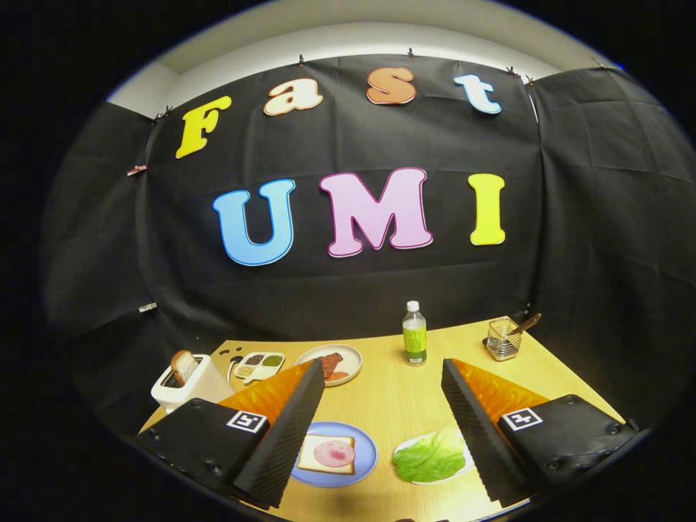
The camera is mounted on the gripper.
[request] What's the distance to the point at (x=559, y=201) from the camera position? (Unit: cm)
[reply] 64.0
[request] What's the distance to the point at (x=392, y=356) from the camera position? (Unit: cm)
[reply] 64.5
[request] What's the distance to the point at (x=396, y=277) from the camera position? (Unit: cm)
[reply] 79.3
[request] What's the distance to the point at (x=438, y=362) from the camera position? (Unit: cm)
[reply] 57.0
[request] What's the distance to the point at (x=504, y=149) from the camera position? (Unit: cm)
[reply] 68.9
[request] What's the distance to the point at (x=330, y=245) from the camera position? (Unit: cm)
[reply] 78.7
